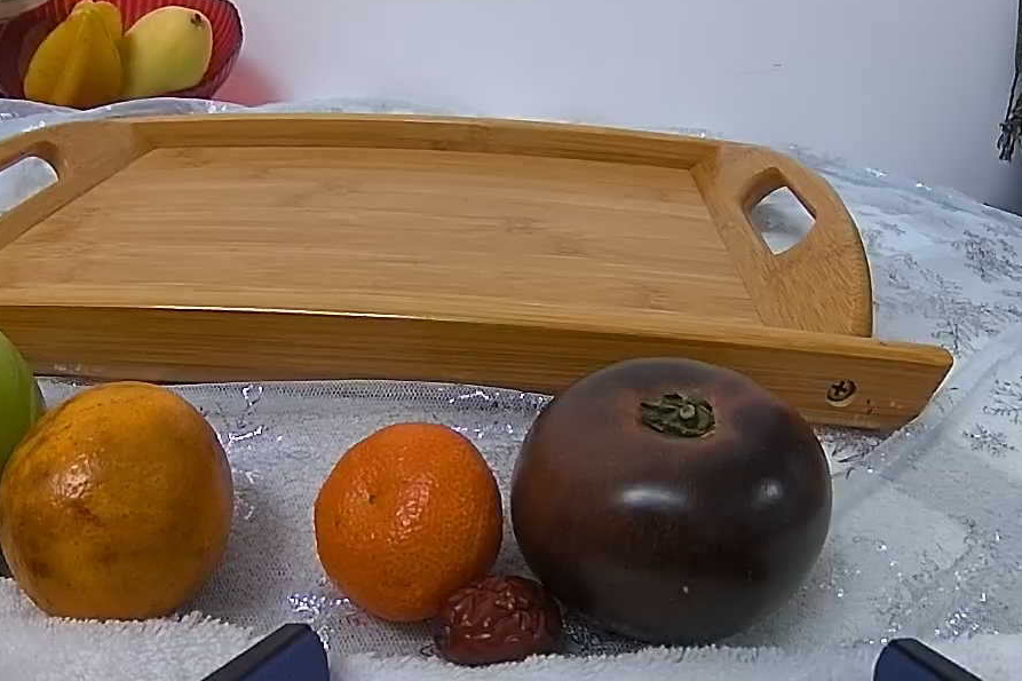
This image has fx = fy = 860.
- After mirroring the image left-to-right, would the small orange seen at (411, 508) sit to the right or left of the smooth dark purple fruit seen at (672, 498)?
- Right.
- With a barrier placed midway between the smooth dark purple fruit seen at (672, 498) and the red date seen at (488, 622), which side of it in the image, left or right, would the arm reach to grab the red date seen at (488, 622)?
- Left.
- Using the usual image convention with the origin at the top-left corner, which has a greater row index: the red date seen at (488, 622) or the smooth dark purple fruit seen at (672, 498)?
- The red date.
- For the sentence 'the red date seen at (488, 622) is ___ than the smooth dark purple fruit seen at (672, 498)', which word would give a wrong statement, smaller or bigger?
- Bigger.
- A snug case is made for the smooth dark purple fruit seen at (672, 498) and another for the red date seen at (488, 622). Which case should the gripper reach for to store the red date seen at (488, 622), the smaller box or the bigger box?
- The smaller box.
